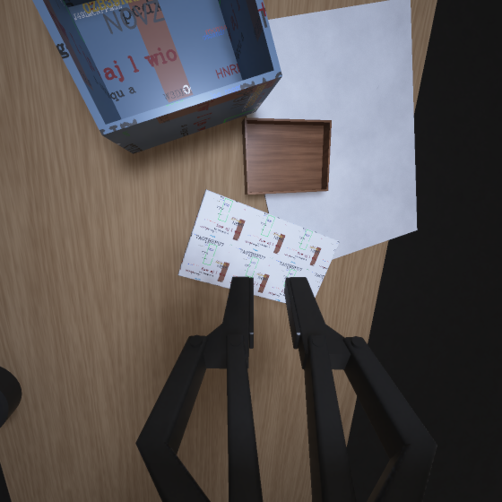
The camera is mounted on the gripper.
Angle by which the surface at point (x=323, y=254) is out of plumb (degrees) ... 90
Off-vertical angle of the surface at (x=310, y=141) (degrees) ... 90
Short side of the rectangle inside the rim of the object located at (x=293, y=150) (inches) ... 3
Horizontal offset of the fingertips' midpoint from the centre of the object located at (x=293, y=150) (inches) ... 4
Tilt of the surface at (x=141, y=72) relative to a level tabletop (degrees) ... 0
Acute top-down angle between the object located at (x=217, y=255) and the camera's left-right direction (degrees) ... 21
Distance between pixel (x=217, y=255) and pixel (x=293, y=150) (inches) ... 6
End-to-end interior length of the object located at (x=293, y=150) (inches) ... 4
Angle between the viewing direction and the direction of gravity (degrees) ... 20
